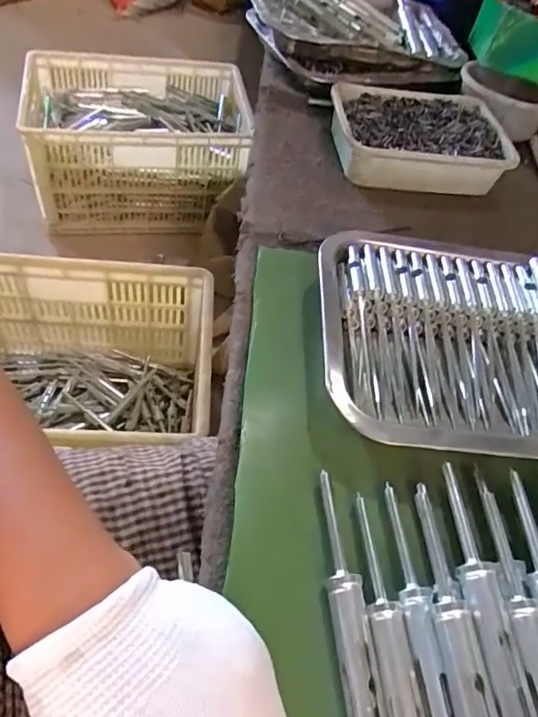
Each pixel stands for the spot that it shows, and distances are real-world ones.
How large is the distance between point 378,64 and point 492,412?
1.460ft

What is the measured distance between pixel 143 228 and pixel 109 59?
354 mm

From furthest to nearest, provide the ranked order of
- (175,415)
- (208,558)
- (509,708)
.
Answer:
1. (175,415)
2. (208,558)
3. (509,708)

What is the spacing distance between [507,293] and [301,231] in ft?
0.573

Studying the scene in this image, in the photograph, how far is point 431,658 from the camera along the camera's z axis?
26.2 cm

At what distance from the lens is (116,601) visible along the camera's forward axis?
0.208m

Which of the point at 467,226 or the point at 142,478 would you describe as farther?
the point at 467,226

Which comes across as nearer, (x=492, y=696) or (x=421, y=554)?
(x=492, y=696)

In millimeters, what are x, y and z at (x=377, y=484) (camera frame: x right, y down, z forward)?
(66, 77, 323)

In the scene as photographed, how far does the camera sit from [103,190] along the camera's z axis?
1115mm

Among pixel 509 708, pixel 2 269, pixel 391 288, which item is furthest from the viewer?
pixel 2 269

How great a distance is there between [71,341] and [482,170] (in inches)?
28.19

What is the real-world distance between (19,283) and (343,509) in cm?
70.0

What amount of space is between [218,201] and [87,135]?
0.284m

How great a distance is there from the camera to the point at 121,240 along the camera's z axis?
1224 mm

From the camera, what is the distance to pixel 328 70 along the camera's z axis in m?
0.615

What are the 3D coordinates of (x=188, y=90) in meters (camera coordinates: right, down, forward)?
(-0.180, -0.599, 1.192)

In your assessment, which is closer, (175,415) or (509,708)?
(509,708)

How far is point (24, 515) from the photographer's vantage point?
0.240 meters

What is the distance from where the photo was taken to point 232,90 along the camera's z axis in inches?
46.94

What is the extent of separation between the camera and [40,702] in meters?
0.193

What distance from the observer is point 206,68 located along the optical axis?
3.780ft

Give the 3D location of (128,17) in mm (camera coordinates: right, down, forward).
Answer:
(-459, -1110, 1735)
